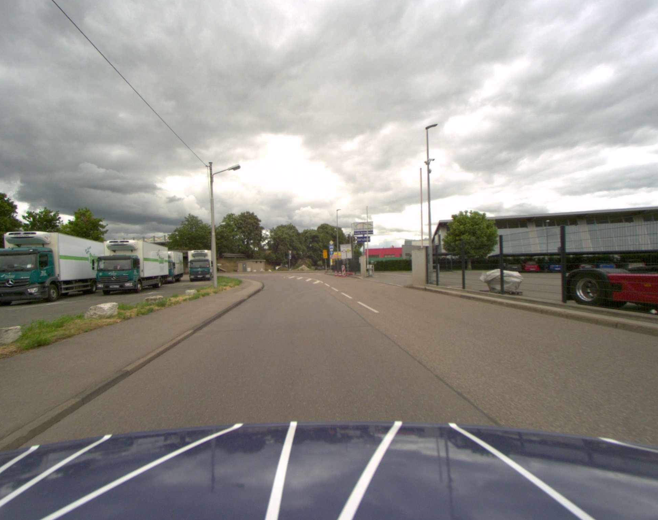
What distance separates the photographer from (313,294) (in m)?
17.3

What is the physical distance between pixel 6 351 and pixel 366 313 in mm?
8885

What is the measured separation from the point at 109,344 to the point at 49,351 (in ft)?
3.29

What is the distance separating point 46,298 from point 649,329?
22818 mm

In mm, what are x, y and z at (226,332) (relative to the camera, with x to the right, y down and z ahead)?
(-2734, 1929, 7886)

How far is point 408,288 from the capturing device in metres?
18.9

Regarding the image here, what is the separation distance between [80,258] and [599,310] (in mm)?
25475

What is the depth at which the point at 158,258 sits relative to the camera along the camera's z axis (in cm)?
2438

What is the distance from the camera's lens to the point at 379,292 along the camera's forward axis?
1697 centimetres

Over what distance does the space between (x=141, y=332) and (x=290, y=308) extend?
5757 millimetres

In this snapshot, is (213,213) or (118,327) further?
(213,213)

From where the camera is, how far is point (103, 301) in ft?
51.7

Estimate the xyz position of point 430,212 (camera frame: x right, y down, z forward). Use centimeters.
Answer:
(571, -268, 1860)

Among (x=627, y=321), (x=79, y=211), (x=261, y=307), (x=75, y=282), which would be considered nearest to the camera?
(x=627, y=321)

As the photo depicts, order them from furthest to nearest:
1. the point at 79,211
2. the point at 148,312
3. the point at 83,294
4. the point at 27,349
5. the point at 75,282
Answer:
the point at 79,211 → the point at 83,294 → the point at 75,282 → the point at 148,312 → the point at 27,349

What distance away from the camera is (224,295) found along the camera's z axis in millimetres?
17281

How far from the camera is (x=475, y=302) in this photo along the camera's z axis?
12.1 m

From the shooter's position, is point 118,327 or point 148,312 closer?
point 118,327

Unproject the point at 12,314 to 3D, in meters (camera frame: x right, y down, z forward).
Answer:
(-13.14, 2.27, 11.39)

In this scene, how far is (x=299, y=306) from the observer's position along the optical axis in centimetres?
1314

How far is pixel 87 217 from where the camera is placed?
157ft

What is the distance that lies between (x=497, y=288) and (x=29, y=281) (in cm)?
2161

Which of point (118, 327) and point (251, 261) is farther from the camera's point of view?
point (251, 261)
